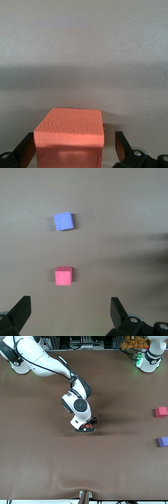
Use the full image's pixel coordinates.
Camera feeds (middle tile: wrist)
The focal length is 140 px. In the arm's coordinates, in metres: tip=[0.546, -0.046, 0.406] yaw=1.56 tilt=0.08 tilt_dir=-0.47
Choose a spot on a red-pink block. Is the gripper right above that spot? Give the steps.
Red-pink block: pixel (63, 275)
Where the gripper would land: (80, 252)
Gap right in the picture ≈ -0.067 m
Gap up in the picture ≈ -0.083 m
Picture right, in the arm's axes = (cos(yaw), sin(yaw)) = (cos(1.56), sin(1.56)) = (0.011, 1.000)
Picture up, in the arm's axes = (-sin(yaw), cos(yaw)) = (-1.000, 0.011)
Move = gap right × picture right + gap up × picture up = -0.067 × (0.011, 1.000) + (-0.083) × (-1.000, 0.011) = (0.082, -0.068) m
Goal = tip + move = (0.546, -0.046) + (0.082, -0.068) = (0.628, -0.114) m
Distance to move = √(0.082² + (-0.068)²) = 0.107 m
Lined up (within 0.02 m)? 0.107 ≥ 0.02, so no
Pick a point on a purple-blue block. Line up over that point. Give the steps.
Purple-blue block: pixel (63, 221)
Where the gripper would land: (80, 252)
Gap right in the picture ≈ -0.057 m
Gap up in the picture ≈ 0.124 m
Picture right, in the arm's axes = (cos(yaw), sin(yaw)) = (cos(1.56), sin(1.56)) = (0.011, 1.000)
Picture up, in the arm's axes = (-sin(yaw), cos(yaw)) = (-1.000, 0.011)
Move = gap right × picture right + gap up × picture up = -0.057 × (0.011, 1.000) + 0.124 × (-1.000, 0.011) = (-0.125, -0.056) m
Goal = tip + move = (0.546, -0.046) + (-0.125, -0.056) = (0.421, -0.102) m
Distance to move = √((-0.125)² + (-0.056)²) = 0.137 m
Lined up before moving (within 0.02 m)? 0.137 ≥ 0.02, so no
